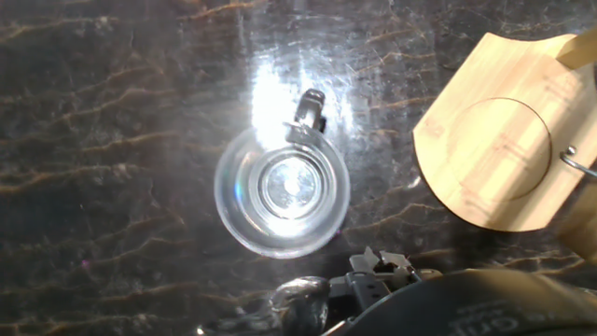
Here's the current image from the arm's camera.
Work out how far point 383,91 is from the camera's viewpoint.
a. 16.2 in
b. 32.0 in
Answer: a
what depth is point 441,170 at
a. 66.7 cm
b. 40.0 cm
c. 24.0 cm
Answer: b
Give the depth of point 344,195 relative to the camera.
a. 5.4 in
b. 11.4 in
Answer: b
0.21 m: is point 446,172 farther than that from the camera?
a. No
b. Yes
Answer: b
